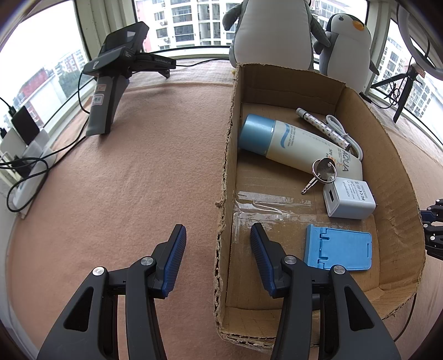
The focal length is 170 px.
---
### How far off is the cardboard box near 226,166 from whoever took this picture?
I'd estimate 91 mm.

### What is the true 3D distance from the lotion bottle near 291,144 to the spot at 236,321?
I get 149 mm.

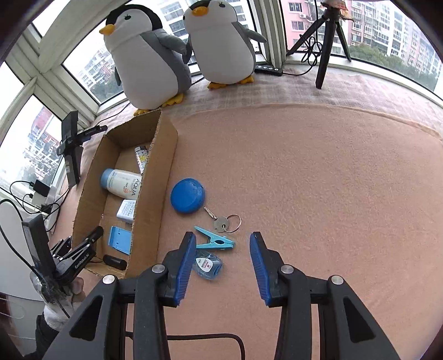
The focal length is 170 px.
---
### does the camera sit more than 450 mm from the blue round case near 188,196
no

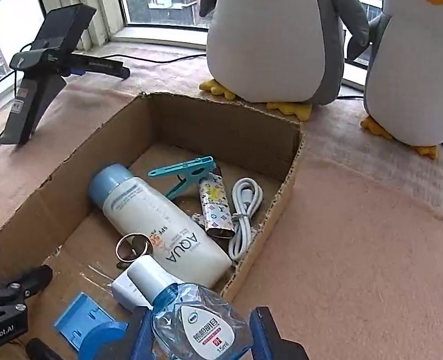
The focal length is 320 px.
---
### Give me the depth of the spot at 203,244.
Roughly 222 mm from the viewpoint.

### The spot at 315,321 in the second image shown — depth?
136 mm, roughly.

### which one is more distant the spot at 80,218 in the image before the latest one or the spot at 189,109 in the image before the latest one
The farther one is the spot at 189,109 in the image before the latest one.

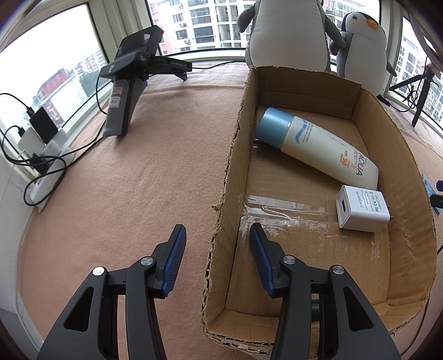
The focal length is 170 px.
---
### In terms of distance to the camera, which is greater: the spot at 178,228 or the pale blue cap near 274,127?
The pale blue cap near 274,127, it's more distant.

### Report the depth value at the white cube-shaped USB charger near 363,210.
Depth: 96 mm.

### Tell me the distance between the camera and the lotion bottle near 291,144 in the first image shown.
142 mm from the camera.

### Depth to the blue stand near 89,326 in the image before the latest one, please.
That's 193 mm.

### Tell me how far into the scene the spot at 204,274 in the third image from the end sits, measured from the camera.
About 182 mm.

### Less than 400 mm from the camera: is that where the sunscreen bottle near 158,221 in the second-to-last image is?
yes

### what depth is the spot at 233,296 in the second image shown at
Estimated at 176 mm.

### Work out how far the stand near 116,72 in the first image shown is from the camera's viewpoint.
It's roughly 186 mm from the lens.

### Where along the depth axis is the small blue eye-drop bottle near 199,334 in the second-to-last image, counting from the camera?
I'd estimate 97 mm.

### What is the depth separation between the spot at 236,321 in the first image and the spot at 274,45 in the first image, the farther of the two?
It's 133 mm deeper.

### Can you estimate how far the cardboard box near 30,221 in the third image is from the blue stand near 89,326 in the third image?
Roughly 97 mm in a straight line.

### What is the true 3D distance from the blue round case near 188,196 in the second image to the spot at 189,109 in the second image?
207 mm or so.

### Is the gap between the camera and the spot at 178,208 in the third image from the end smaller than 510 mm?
yes

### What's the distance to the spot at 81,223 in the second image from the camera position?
Roughly 231 mm.

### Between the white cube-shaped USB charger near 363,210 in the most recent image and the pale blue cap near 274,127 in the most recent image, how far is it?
Straight line: 107 mm.

